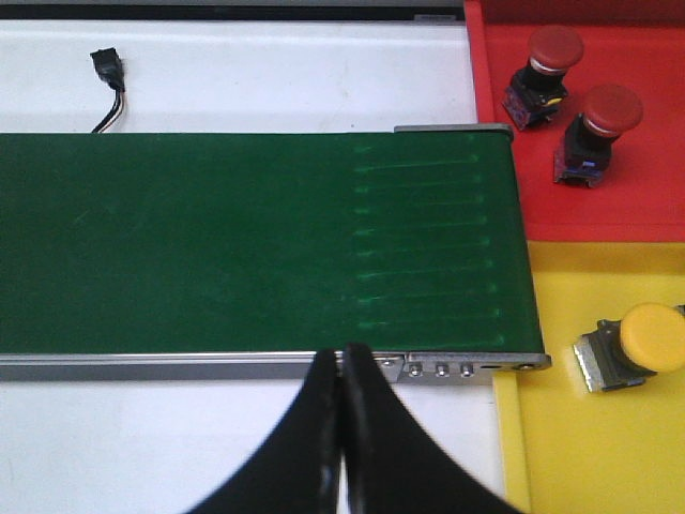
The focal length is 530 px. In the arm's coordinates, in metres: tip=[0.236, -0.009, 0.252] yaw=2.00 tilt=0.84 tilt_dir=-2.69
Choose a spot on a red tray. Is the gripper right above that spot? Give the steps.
Red tray: pixel (638, 202)
Where the gripper would land: (363, 475)
Error right in the image ~ 0.214 m
Error up in the image ~ 0.187 m
Image right, in the arm's axes = (cos(yaw), sin(yaw)) = (cos(2.00), sin(2.00)) = (-0.416, 0.909)
Image up, in the arm's axes = (-sin(yaw), cos(yaw)) = (-0.909, -0.416)
Move = error right * image right + error up * image up = 0.214 * (-0.416, 0.909) + 0.187 * (-0.909, -0.416) = (-0.259, 0.117) m
Goal = tip + move = (0.236, -0.009) + (-0.259, 0.117) = (-0.023, 0.108) m
Distance to move = sqrt((-0.259)**2 + 0.117**2) = 0.284 m
Lined up (within 0.02 m)? 0.284 >= 0.02, so no
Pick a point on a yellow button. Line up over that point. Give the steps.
Yellow button: pixel (653, 327)
Where the gripper would land: (363, 475)
Error right in the image ~ 0.159 m
Error up in the image ~ 0.066 m
Image right, in the arm's axes = (cos(yaw), sin(yaw)) = (cos(2.00), sin(2.00)) = (-0.416, 0.909)
Image up, in the arm's axes = (-sin(yaw), cos(yaw)) = (-0.909, -0.416)
Move = error right * image right + error up * image up = 0.159 * (-0.416, 0.909) + 0.066 * (-0.909, -0.416) = (-0.126, 0.117) m
Goal = tip + move = (0.236, -0.009) + (-0.126, 0.117) = (0.110, 0.108) m
Distance to move = sqrt((-0.126)**2 + 0.117**2) = 0.172 m
Already lined up (within 0.02 m)? 0.172 >= 0.02, so no
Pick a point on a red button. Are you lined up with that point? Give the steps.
Red button: pixel (554, 45)
Where the gripper would land: (363, 475)
Error right in the image ~ 0.144 m
Error up in the image ~ 0.269 m
Image right, in the arm's axes = (cos(yaw), sin(yaw)) = (cos(2.00), sin(2.00)) = (-0.416, 0.909)
Image up, in the arm's axes = (-sin(yaw), cos(yaw)) = (-0.909, -0.416)
Move = error right * image right + error up * image up = 0.144 * (-0.416, 0.909) + 0.269 * (-0.909, -0.416) = (-0.304, 0.019) m
Goal = tip + move = (0.236, -0.009) + (-0.304, 0.019) = (-0.068, 0.010) m
Distance to move = sqrt((-0.304)**2 + 0.019**2) = 0.305 m
Lined up (within 0.02 m)? 0.305 >= 0.02, so no
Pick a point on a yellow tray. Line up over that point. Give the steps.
Yellow tray: pixel (583, 452)
Where the gripper would land: (363, 475)
Error right in the image ~ 0.137 m
Error up in the image ~ 0.011 m
Image right, in the arm's axes = (cos(yaw), sin(yaw)) = (cos(2.00), sin(2.00)) = (-0.416, 0.909)
Image up, in the arm's axes = (-sin(yaw), cos(yaw)) = (-0.909, -0.416)
Move = error right * image right + error up * image up = 0.137 * (-0.416, 0.909) + 0.011 * (-0.909, -0.416) = (-0.067, 0.120) m
Goal = tip + move = (0.236, -0.009) + (-0.067, 0.120) = (0.169, 0.111) m
Distance to move = sqrt((-0.067)**2 + 0.120**2) = 0.137 m
Already lined up (within 0.02 m)? 0.137 >= 0.02, so no
